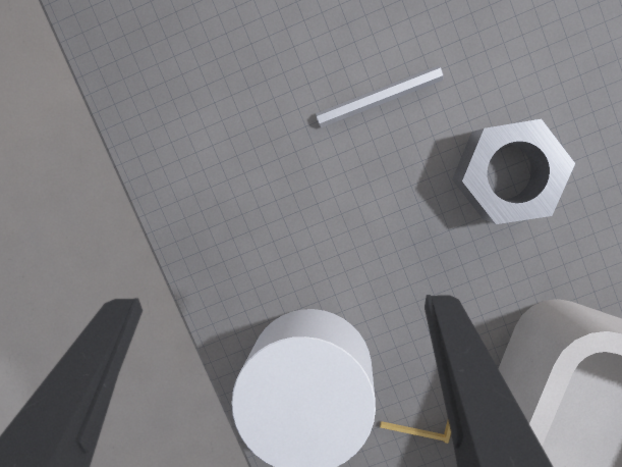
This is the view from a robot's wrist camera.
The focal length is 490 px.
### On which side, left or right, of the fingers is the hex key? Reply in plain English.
Relative to my fingers, the hex key is on my right.

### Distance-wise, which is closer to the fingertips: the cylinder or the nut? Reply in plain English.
When the cylinder and the nut are compared by distance to the fingertips, the closer is the cylinder.

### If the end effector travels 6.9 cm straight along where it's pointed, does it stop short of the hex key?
no

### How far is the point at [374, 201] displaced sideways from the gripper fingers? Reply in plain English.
Seen from the wrist camera, the point at [374, 201] is offset from the fingertips by 3.1 cm right.

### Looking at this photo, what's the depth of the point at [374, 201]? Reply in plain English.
Looking through the camera, the point at [374, 201] is about 21.9 cm away.

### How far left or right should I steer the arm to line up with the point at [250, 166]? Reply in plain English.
Relative to the jaws, the side-to-side position of the point at [250, 166] is 2.4 cm left.

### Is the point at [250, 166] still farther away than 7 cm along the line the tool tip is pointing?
yes

